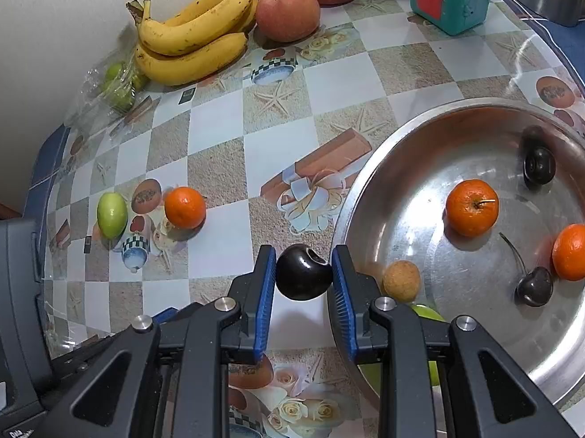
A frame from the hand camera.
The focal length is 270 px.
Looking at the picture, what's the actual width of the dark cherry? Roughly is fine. 3 centimetres
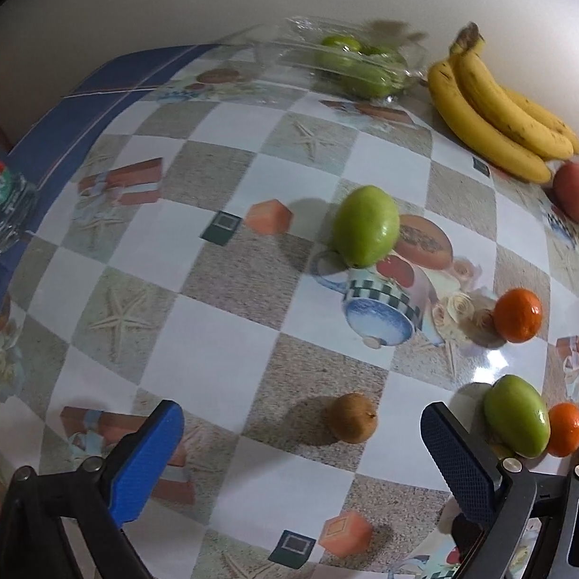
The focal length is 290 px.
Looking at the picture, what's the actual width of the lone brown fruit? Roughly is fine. 3 centimetres
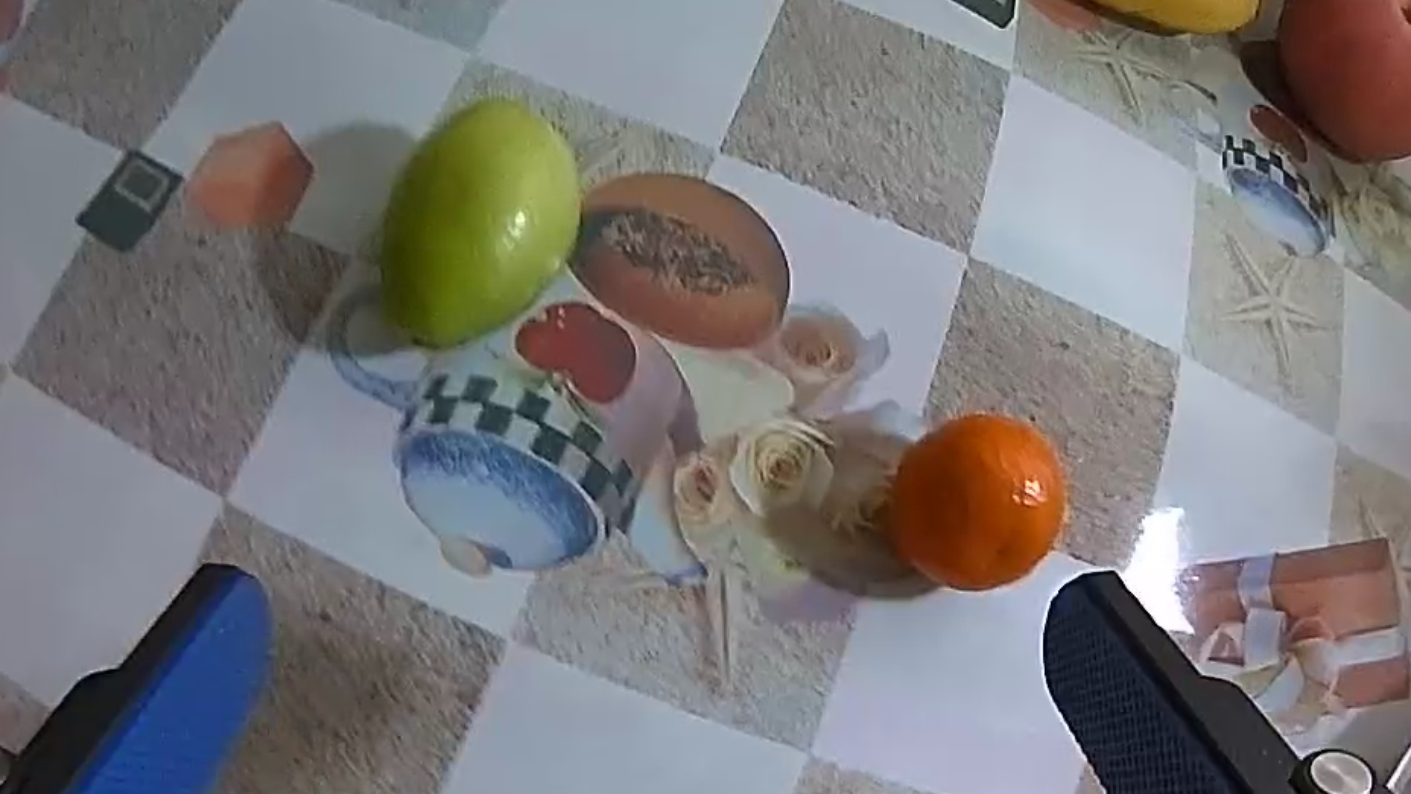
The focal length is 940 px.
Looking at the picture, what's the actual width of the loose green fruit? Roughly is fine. 5 centimetres
